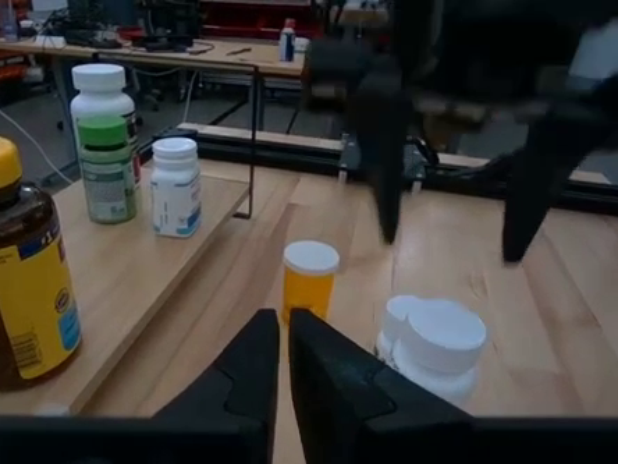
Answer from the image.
The width of the small white bottle at pixel 176,183 is 4.4 centimetres.
Measured end to end, the small white bottle at pixel 176,183 is approximately 9.0 centimetres.
